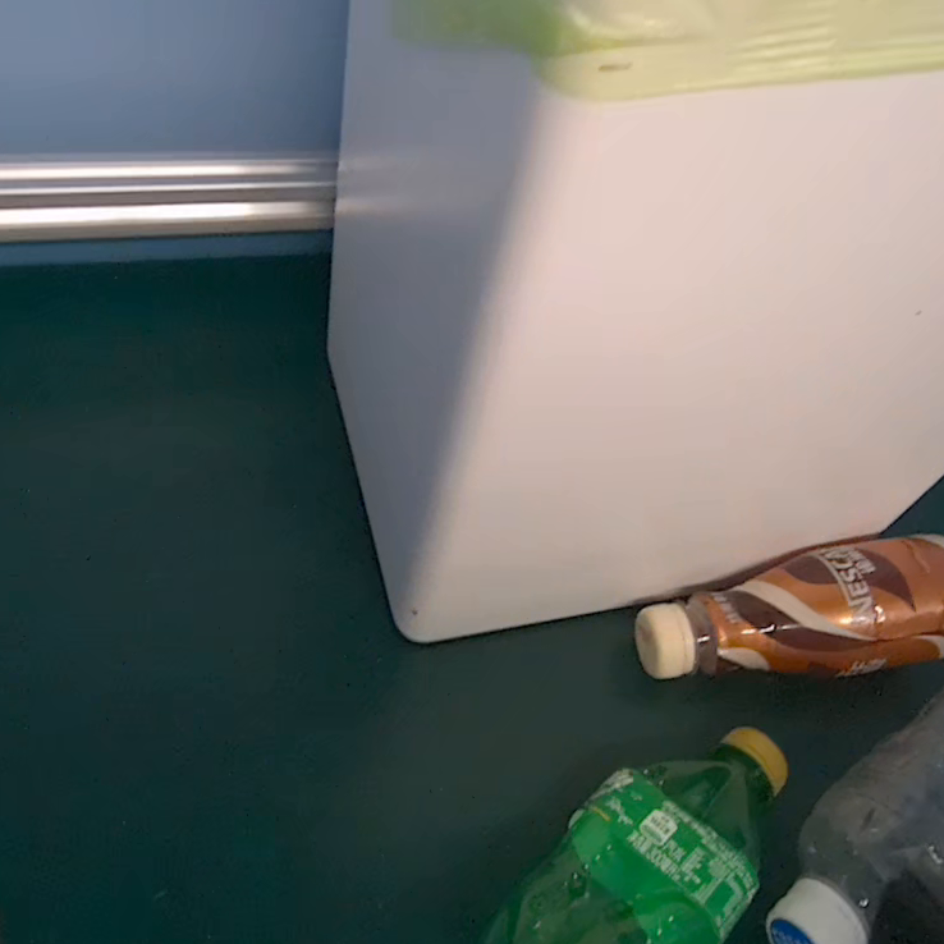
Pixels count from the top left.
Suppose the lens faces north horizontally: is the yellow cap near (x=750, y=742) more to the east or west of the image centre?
east
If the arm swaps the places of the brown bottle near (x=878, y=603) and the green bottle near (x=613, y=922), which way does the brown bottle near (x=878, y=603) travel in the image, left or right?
left
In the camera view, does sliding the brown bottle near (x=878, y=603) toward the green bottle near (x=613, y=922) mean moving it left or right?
left
